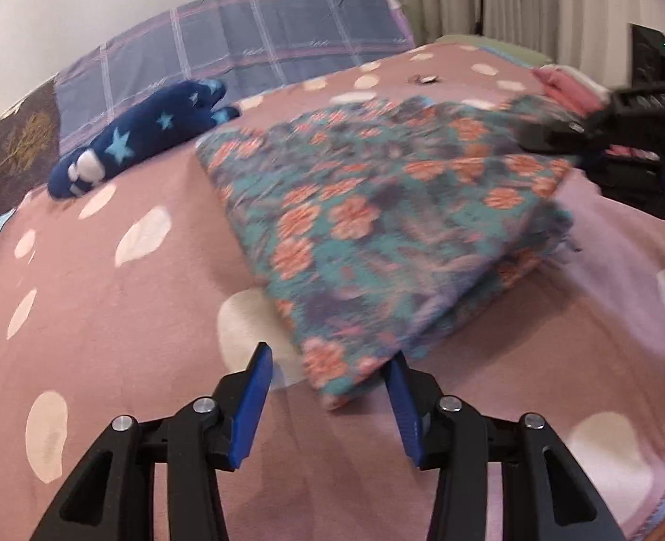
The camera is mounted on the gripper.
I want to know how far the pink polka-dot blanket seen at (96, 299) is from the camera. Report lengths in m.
Around 0.164 m.

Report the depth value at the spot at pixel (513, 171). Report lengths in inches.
Around 4.7 in.

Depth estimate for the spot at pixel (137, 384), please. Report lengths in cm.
Around 11.6 cm.

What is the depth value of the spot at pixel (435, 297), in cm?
Around 10.5 cm.

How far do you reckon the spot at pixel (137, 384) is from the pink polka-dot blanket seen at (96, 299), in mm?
Around 98 mm.

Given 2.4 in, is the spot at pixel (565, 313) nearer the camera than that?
No.

